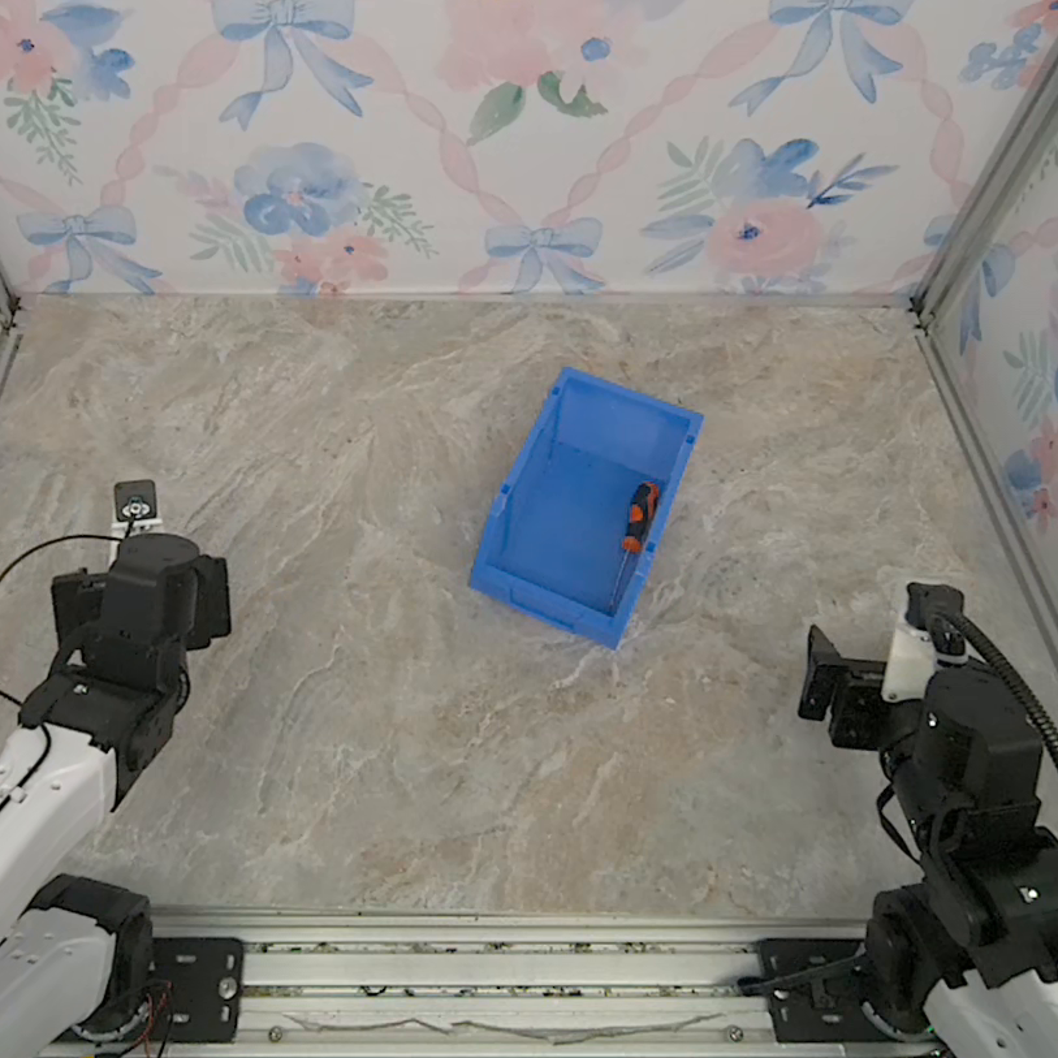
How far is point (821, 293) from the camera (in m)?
1.253
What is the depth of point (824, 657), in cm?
74.6
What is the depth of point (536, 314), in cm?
121.7
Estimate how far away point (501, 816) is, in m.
0.844
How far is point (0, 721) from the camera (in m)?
0.893
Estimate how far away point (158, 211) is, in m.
1.153
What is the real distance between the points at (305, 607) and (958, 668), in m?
0.568
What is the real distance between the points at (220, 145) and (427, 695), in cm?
63.1
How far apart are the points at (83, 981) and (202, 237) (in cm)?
80.8
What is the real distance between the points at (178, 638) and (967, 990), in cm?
56.9
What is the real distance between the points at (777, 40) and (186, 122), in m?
0.626
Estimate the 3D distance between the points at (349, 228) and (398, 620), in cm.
48.4
